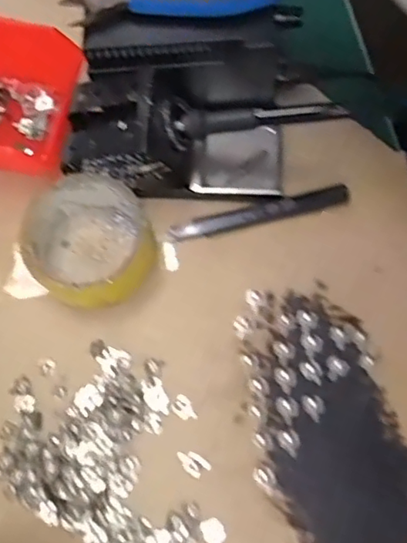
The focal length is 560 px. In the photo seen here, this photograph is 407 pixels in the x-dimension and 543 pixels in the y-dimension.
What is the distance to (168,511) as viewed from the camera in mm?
378

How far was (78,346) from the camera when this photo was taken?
1.348ft

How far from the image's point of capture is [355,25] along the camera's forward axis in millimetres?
472

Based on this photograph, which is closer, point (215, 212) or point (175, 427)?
point (175, 427)

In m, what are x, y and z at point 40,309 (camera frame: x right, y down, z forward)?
(-0.119, 0.027, 0.420)

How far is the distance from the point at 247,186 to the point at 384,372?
0.172 metres

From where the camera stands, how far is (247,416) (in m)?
0.396

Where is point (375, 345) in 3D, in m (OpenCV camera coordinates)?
(0.125, 0.053, 0.407)

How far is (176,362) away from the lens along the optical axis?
1.345 feet

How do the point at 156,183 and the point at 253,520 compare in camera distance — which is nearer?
the point at 253,520

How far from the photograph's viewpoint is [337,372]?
15.85 inches

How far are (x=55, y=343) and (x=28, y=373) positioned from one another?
0.027 meters

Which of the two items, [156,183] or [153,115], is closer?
[153,115]

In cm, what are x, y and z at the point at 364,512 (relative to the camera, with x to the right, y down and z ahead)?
(10.6, 15.7, 37.4)

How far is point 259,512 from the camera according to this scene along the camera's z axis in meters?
0.377

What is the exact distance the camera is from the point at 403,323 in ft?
1.345

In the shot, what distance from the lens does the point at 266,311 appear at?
0.415 m

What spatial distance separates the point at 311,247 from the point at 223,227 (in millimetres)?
69

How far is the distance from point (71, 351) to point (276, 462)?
0.533ft

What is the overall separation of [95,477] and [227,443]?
9.0 centimetres

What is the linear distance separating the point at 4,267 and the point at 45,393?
3.95 inches
